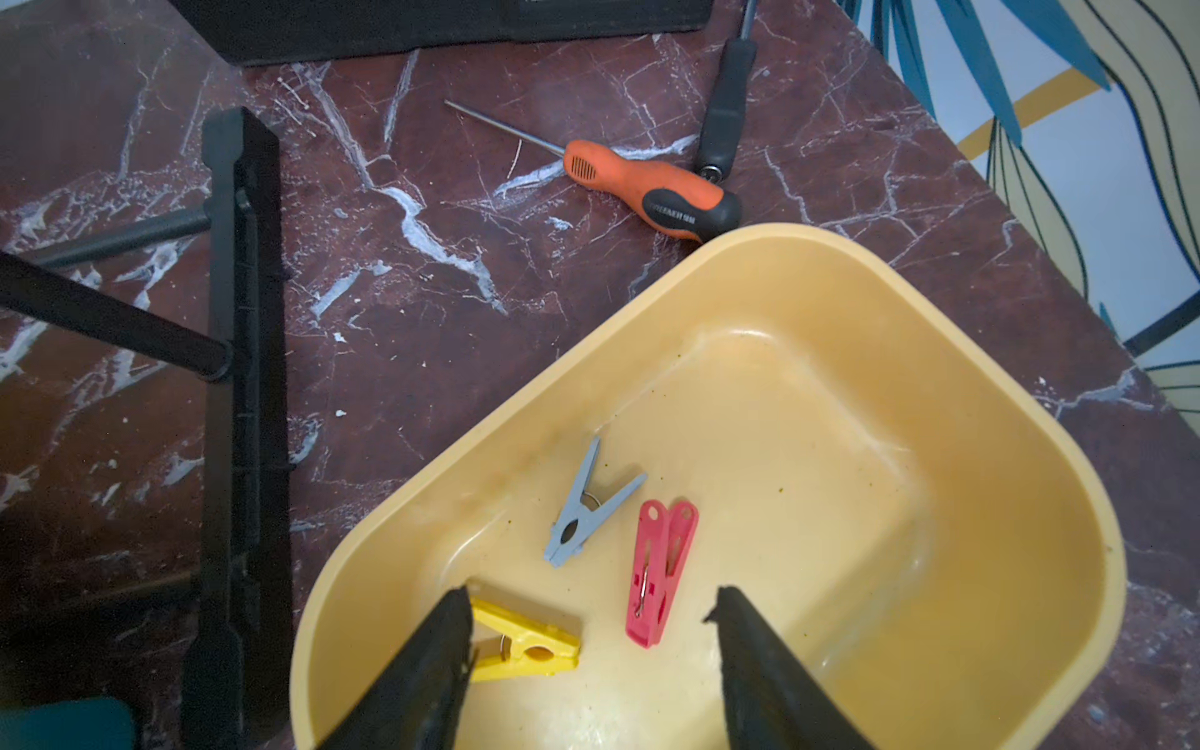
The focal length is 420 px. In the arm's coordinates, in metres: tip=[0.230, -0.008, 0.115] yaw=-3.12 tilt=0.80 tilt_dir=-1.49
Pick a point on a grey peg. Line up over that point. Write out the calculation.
Grey peg: at (589, 502)
Where the gripper would land: (606, 569)
Error right in the image ~ -0.007 m
Error up in the image ~ 0.027 m
Image right, in the arm's axes = (cos(yaw), sin(yaw)) = (cos(-3.12), sin(-3.12)) = (-1.000, -0.022)
Image up, in the arm's axes = (-sin(yaw), cos(yaw)) = (0.022, -1.000)
Move = error right * image right + error up * image up = -0.007 * (-1.000, -0.022) + 0.027 * (0.022, -1.000) = (0.008, -0.027) m
Goal = tip + move = (0.230, -0.008) + (0.008, -0.027) = (0.238, -0.035) m
Distance to move = sqrt(0.008**2 + (-0.027)**2) = 0.028 m
Lined up already (within 0.02 m)? 0.028 >= 0.02, so no
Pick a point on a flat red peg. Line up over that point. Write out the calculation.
Flat red peg: at (657, 572)
Where the gripper would land: (606, 569)
Error right in the image ~ 0.022 m
Error up in the image ~ 0.000 m
Image right, in the arm's axes = (cos(yaw), sin(yaw)) = (cos(-3.12), sin(-3.12)) = (-1.000, -0.022)
Image up, in the arm's axes = (-sin(yaw), cos(yaw)) = (0.022, -1.000)
Move = error right * image right + error up * image up = 0.022 * (-1.000, -0.022) + 0.000 * (0.022, -1.000) = (-0.022, 0.000) m
Goal = tip + move = (0.230, -0.008) + (-0.022, 0.000) = (0.208, -0.008) m
Distance to move = sqrt((-0.022)**2 + 0.000**2) = 0.022 m
Lined up already (within 0.02 m)? 0.022 >= 0.02, so no
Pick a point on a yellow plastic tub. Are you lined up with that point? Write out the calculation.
Yellow plastic tub: at (811, 272)
Where the gripper would land: (606, 569)
Error right in the image ~ 0.086 m
Error up in the image ~ 0.108 m
Image right, in the arm's axes = (cos(yaw), sin(yaw)) = (cos(-3.12), sin(-3.12)) = (-1.000, -0.022)
Image up, in the arm's axes = (-sin(yaw), cos(yaw)) = (0.022, -1.000)
Move = error right * image right + error up * image up = 0.086 * (-1.000, -0.022) + 0.108 * (0.022, -1.000) = (-0.084, -0.110) m
Goal = tip + move = (0.230, -0.008) + (-0.084, -0.110) = (0.146, -0.118) m
Distance to move = sqrt((-0.084)**2 + (-0.110)**2) = 0.138 m
Lined up (within 0.02 m)? 0.138 >= 0.02, so no
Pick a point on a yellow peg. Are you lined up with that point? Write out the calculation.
Yellow peg: at (526, 640)
Where the gripper would land: (606, 569)
Error right in the image ~ -0.033 m
Error up in the image ~ -0.025 m
Image right, in the arm's axes = (cos(yaw), sin(yaw)) = (cos(-3.12), sin(-3.12)) = (-1.000, -0.022)
Image up, in the arm's axes = (-sin(yaw), cos(yaw)) = (0.022, -1.000)
Move = error right * image right + error up * image up = -0.033 * (-1.000, -0.022) + (-0.025) * (0.022, -1.000) = (0.032, 0.026) m
Goal = tip + move = (0.230, -0.008) + (0.032, 0.026) = (0.262, 0.018) m
Distance to move = sqrt(0.032**2 + 0.026**2) = 0.041 m
Lined up (within 0.02 m)? 0.041 >= 0.02, so no
